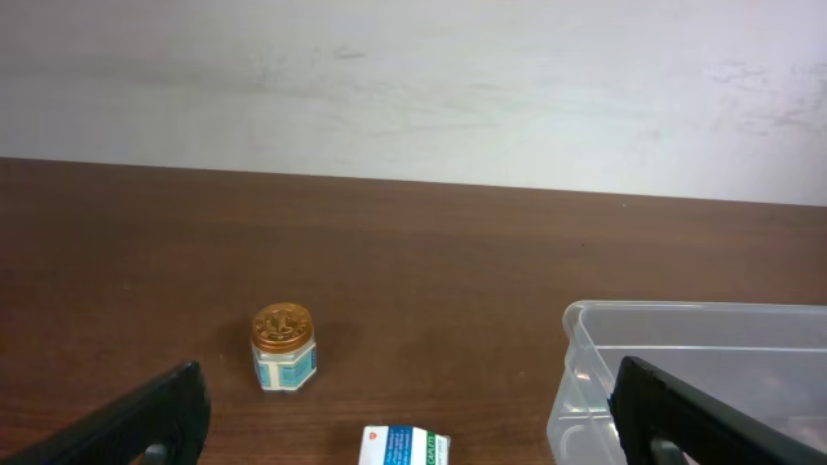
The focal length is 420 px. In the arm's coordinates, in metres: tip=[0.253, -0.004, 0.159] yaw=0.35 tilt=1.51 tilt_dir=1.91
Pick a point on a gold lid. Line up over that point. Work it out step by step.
Gold lid: pixel (281, 348)
Going straight down, the gripper lands: below the picture
Gap right in the picture ≈ -0.072 m
Gap up in the picture ≈ 0.129 m
Picture right, in the arm's axes = (cos(yaw), sin(yaw)) = (cos(0.35), sin(0.35)) = (0.939, 0.343)
Picture up, in the arm's axes = (-sin(yaw), cos(yaw)) = (-0.343, 0.939)
Move = gap right · picture right + gap up · picture up = -0.072 · (0.939, 0.343) + 0.129 · (-0.343, 0.939) = (-0.112, 0.096) m
Target = tip + move = (0.253, -0.004) + (-0.112, 0.096) = (0.141, 0.092) m
Distance to move = √((-0.112)² + 0.096²) = 0.148 m
Lined up already (within 0.02 m)? 0.148 ≥ 0.02, so no
